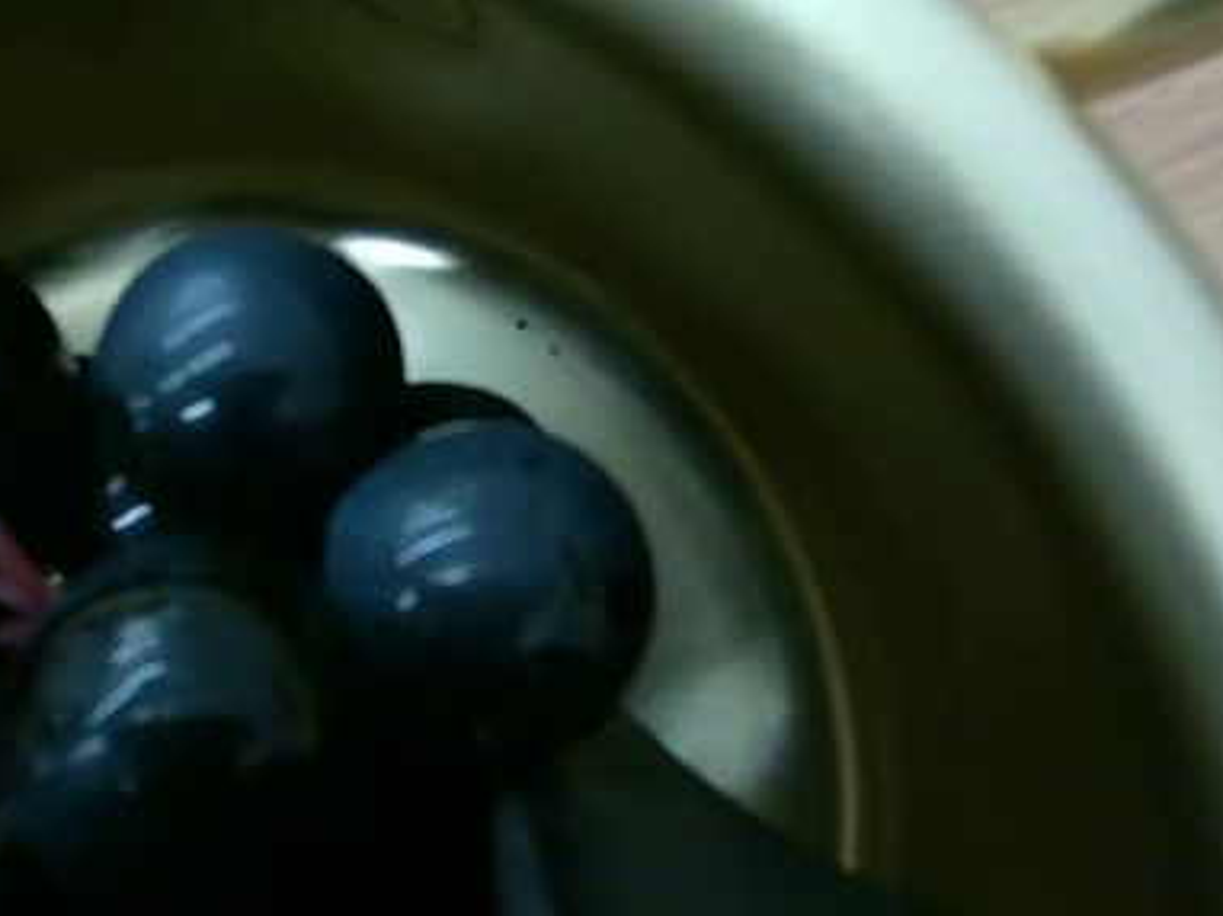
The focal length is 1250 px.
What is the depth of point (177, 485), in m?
0.088
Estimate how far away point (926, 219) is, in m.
0.065
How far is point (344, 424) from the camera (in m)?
0.090
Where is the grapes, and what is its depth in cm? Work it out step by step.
Position in the image: (225, 379)
Edge pixels: (151, 504), (331, 251)
Apparent span = √((331 − 151)² + (504 − 251)²) = 310 px
Physical span ≈ 2.2 cm
Depth = focal length × physical span / apparent span = 1250 × 2.2 / 310 = 8.9 cm
